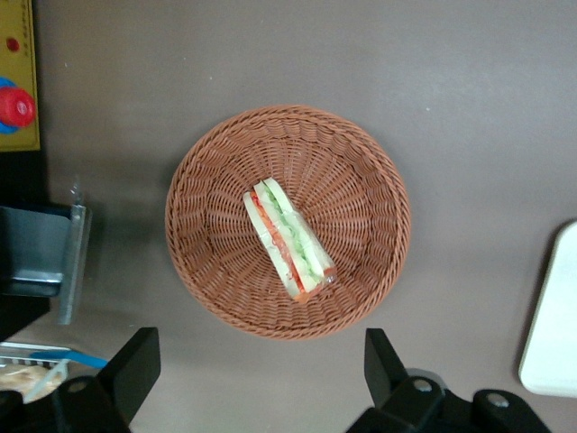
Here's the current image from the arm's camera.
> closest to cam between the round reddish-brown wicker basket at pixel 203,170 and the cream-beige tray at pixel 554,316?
round reddish-brown wicker basket
